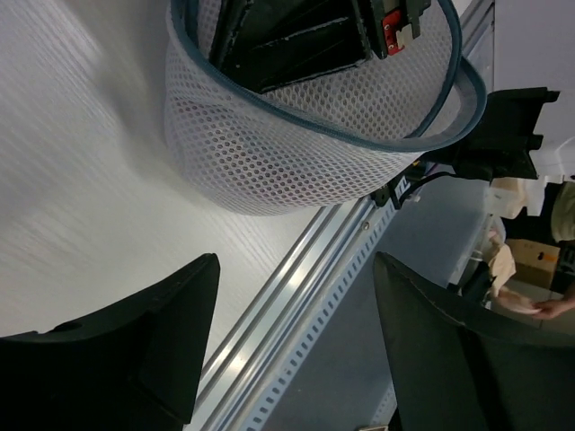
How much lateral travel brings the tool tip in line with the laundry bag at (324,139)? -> Probably 1.4 cm to the right.
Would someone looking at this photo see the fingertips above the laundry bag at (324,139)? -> No.
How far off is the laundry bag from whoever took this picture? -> It's 16.7 cm away.
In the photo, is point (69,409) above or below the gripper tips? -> In the photo, point (69,409) is below the gripper tips.
